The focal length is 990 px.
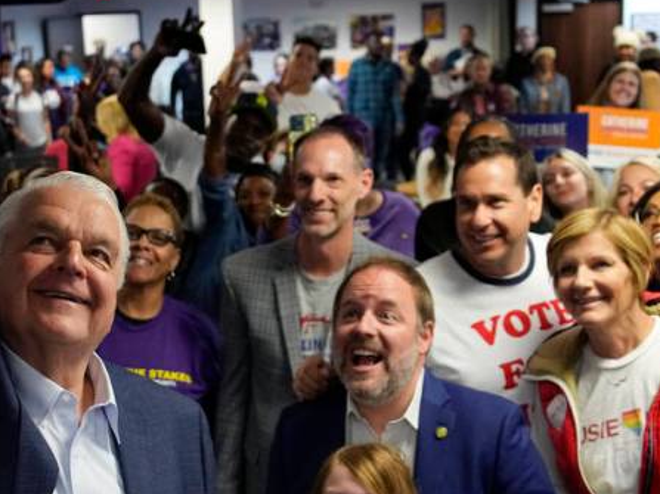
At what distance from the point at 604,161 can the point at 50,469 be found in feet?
15.7

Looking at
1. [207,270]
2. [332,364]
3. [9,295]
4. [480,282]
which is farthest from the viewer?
[207,270]

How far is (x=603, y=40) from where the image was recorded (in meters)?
16.6

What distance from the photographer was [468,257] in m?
2.76

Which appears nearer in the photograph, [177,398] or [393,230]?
[177,398]

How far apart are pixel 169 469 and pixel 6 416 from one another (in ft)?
0.97

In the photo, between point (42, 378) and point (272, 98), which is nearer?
point (42, 378)

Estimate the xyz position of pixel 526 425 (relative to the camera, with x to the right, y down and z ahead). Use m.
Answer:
(0.46, 0.42, 2.32)

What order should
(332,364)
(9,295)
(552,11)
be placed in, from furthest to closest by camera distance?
(552,11), (332,364), (9,295)

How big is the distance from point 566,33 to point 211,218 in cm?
1382

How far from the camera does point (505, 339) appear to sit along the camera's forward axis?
105 inches

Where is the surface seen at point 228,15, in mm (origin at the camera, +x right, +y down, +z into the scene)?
(-1137, -2561, 11171)

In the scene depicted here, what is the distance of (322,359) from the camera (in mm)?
2366

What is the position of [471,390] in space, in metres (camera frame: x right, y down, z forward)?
(0.32, 0.32, 2.21)

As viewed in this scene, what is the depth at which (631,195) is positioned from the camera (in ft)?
12.5

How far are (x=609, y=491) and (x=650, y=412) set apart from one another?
0.21 meters

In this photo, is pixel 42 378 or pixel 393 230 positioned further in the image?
pixel 393 230

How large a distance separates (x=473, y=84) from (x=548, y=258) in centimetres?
647

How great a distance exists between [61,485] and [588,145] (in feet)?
15.3

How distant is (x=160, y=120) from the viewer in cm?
500

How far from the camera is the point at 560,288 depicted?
2378mm

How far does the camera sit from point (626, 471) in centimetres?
230

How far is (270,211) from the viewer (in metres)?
4.23
